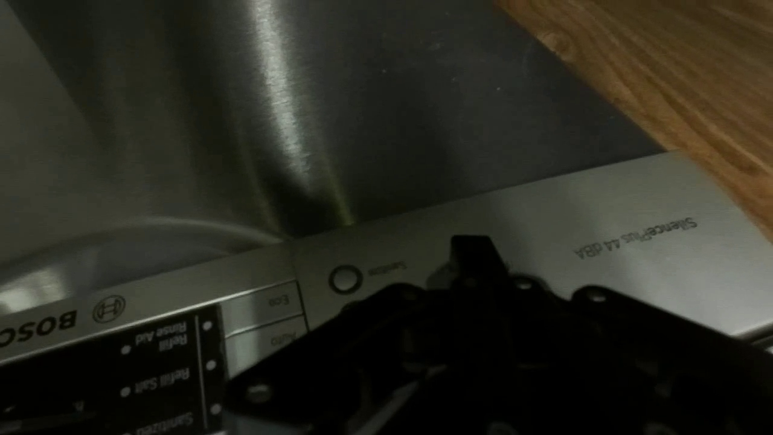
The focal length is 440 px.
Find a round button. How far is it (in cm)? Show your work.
Location: (345, 281)
Opposite edges: (328, 279), (362, 279)
Apparent span = 362 - 328 = 34 px
Actual span ~ 1.3 cm
Depth = focal length * actual span / apparent span = 440 * 1.3 / 34 = 16.8 cm
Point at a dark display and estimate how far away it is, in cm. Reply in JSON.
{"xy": [133, 382], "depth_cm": 15.1}
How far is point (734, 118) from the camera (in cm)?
27.5
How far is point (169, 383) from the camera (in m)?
0.15
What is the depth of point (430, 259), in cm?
18.3
